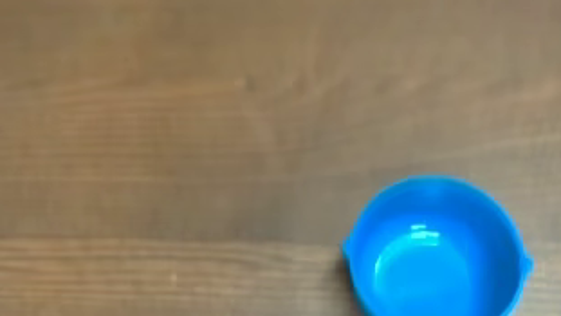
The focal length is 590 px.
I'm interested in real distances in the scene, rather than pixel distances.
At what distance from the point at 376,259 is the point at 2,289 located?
22.4cm

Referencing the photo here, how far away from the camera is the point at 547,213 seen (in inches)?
13.51

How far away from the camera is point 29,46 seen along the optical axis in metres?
0.445

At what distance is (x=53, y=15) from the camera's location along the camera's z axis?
459 mm

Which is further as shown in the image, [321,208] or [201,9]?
[201,9]

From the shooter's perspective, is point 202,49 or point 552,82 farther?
point 202,49

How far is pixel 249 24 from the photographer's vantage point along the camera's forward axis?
0.436 meters

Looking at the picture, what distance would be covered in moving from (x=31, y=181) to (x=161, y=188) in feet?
0.289

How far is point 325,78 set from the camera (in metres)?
0.406

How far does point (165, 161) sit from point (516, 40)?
25.3 centimetres

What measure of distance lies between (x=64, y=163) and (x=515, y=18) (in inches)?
12.81

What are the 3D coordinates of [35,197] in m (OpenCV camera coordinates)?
(-0.158, 0.026, 0.379)

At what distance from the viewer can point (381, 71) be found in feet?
1.328

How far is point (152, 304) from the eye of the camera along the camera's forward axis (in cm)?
33.7

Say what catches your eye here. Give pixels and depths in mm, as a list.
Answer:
- scoop (437, 269): 329 mm

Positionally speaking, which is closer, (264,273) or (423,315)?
(423,315)

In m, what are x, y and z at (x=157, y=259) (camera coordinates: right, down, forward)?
(-0.074, 0.061, 0.351)

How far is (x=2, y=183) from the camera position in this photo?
0.387 meters
